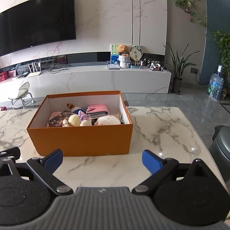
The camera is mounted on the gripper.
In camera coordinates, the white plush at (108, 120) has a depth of 418 mm.
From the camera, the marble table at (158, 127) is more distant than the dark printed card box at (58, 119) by 95 mm.
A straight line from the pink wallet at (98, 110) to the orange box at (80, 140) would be 141 mm long.
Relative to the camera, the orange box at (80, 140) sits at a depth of 344 mm.
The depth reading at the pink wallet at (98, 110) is 452 mm.
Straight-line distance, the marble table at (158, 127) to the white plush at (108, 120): 220 mm.
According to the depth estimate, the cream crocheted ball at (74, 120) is 358 mm from the camera.
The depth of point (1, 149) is 362 mm.
